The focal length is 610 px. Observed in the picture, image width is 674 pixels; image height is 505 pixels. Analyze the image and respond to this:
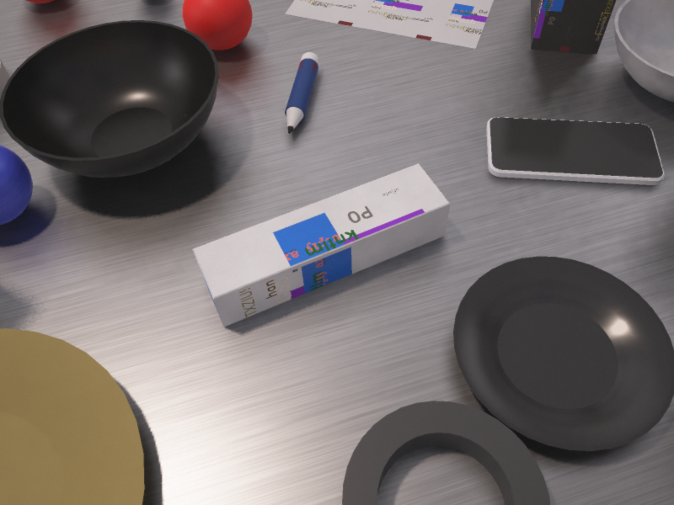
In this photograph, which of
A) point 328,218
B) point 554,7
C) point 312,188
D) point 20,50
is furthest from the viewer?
point 20,50

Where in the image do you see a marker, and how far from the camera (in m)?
(302, 89), 0.565 m

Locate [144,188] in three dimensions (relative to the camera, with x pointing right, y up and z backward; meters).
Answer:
(-0.165, 0.055, -0.524)

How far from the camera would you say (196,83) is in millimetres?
562

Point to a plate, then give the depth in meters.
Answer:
[564, 353], 0.415 meters

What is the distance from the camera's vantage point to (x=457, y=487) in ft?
1.213

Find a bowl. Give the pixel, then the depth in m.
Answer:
[112,98], 0.582 m

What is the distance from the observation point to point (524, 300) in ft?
1.437

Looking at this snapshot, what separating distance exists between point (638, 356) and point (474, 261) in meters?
0.129

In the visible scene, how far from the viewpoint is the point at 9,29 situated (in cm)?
67.0

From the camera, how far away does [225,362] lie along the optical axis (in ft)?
1.392

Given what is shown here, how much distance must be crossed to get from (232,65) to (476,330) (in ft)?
1.226

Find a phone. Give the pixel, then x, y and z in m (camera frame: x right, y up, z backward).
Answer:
(573, 151), at (0.201, 0.086, -0.520)

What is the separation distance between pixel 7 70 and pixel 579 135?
563 millimetres

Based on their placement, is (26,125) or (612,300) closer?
(612,300)

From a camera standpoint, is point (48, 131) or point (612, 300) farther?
point (48, 131)

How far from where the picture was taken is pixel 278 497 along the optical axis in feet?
1.215

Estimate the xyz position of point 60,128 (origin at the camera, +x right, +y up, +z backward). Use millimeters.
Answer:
(-248, 111, -550)

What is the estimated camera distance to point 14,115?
0.512 m

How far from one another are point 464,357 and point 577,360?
7.8 centimetres

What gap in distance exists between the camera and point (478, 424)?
36.8 centimetres
